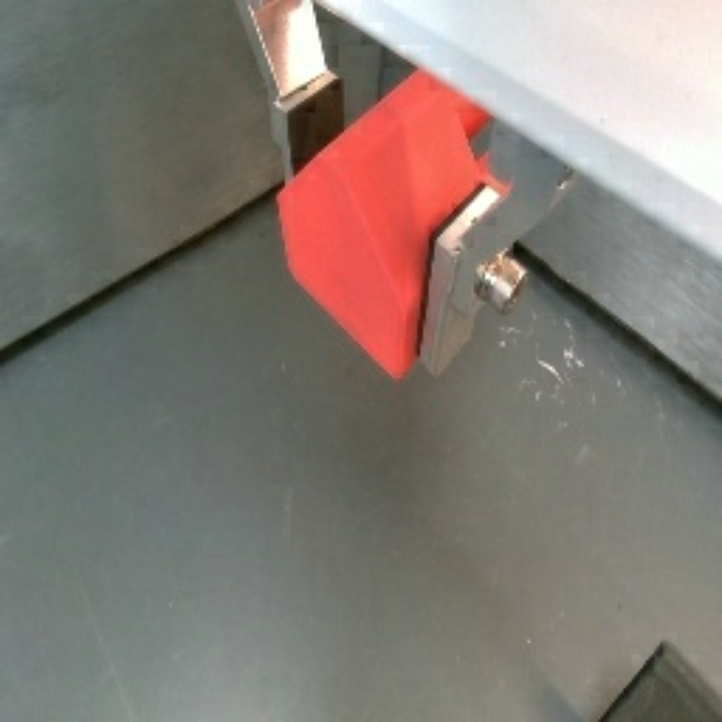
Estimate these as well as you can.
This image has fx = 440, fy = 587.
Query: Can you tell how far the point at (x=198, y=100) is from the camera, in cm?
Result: approximately 24.9 cm
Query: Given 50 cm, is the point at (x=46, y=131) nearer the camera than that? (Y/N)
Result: Y
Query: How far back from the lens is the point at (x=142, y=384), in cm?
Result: approximately 21.0 cm
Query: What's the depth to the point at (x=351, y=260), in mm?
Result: approximately 122 mm
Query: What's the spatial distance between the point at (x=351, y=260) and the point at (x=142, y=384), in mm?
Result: approximately 137 mm
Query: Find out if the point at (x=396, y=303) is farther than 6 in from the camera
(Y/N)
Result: N
